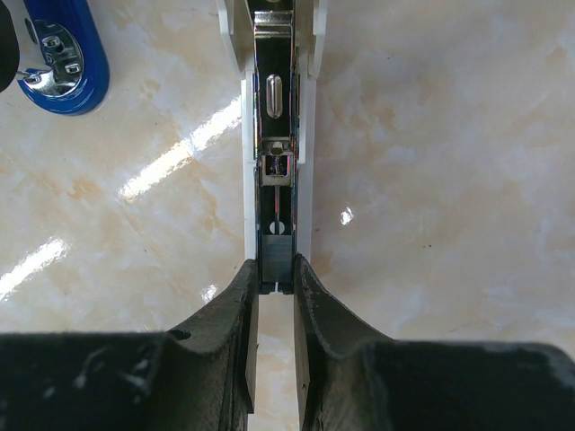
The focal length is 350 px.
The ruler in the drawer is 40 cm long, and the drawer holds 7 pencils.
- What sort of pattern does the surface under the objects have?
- A marbled pattern
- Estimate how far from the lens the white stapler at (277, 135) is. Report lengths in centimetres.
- around 12.7 centimetres
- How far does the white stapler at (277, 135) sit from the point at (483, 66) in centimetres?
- around 9.0 centimetres
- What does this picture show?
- A dark two-fingered gripper is at the end of a white and silver stapler on a marbled surface, with part of a blue and metal object in the top left corner.
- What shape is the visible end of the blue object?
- Rounded
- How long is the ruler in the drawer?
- 40 cm
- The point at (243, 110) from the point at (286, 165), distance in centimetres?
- around 3.1 centimetres
